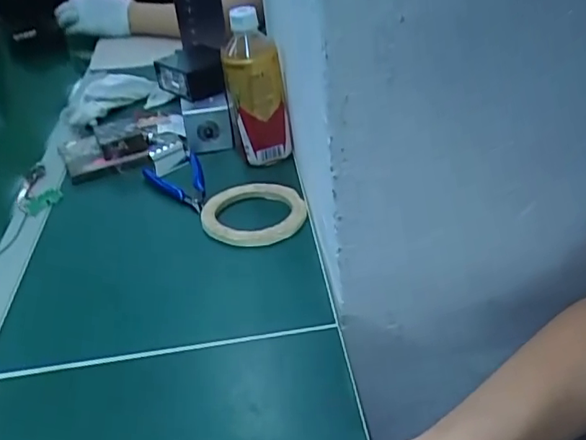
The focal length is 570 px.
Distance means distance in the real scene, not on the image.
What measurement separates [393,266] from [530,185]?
0.128 meters

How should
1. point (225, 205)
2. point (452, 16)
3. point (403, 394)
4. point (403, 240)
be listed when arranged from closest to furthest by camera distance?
point (452, 16), point (403, 240), point (403, 394), point (225, 205)

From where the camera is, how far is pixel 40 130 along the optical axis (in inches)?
56.51

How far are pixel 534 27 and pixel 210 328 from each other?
40.8 cm

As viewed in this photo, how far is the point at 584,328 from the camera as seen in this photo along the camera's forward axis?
1.262 feet

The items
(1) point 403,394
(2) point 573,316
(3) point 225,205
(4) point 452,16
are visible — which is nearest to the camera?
(4) point 452,16

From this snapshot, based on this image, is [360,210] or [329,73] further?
[360,210]

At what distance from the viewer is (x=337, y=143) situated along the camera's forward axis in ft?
1.352

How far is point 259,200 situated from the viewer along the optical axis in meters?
0.655

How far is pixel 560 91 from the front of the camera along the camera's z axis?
42.1cm

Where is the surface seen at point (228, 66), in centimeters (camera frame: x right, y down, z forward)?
(-7.7, -18.3, 68.1)

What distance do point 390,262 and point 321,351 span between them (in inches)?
3.86

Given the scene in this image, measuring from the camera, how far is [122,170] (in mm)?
746

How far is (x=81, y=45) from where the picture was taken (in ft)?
4.642

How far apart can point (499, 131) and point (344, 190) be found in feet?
0.410

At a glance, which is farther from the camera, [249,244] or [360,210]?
[249,244]

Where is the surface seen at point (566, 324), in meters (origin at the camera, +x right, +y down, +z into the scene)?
(0.193, 0.073, 0.402)

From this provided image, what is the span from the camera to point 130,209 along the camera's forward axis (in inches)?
28.19

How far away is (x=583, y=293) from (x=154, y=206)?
0.474m

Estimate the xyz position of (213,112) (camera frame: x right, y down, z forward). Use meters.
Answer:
(-0.104, -0.142, 0.750)

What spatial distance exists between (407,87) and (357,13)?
0.331ft

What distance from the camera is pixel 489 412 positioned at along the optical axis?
33.4 centimetres

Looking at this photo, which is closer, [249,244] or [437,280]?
[437,280]
